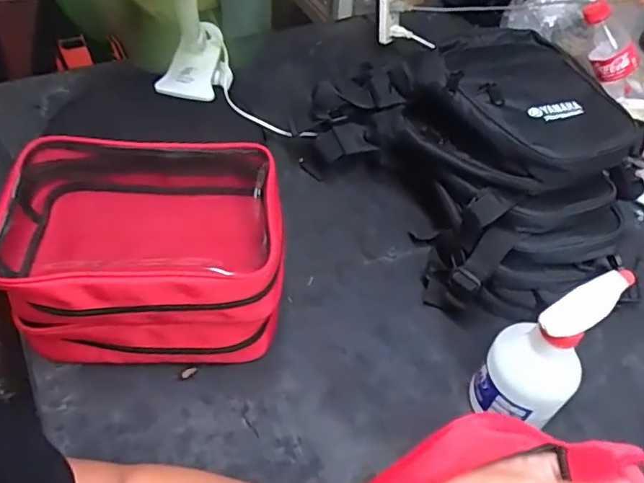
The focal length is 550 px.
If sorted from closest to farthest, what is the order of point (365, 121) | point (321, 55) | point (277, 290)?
point (277, 290) → point (365, 121) → point (321, 55)

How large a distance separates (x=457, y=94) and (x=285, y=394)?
1.192 feet

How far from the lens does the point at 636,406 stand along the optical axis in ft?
1.856

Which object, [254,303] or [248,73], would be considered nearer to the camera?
[254,303]

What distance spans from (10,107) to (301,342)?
53.6cm

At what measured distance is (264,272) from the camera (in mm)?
463

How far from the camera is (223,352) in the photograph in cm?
53.4

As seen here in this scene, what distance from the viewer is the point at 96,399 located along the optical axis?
0.522 m

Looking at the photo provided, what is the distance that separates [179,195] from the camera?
594mm

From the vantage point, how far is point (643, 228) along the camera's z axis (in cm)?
72.8

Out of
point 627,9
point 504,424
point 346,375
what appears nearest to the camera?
point 504,424

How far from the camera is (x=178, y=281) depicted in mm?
452

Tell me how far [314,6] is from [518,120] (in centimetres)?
113.5

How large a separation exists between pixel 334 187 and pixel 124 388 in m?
0.363

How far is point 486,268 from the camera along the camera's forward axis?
57.5 cm

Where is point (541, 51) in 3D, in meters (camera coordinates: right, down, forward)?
(0.269, -0.232, 0.665)

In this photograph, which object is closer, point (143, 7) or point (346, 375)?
point (346, 375)

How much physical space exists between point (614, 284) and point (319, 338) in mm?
289

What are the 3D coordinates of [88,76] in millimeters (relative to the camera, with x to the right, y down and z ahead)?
(-343, -242, 817)

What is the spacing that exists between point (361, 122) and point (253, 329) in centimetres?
32.9

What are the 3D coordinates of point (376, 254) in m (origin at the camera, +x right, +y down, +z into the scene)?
(0.066, 0.016, 0.666)

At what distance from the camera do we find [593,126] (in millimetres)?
560
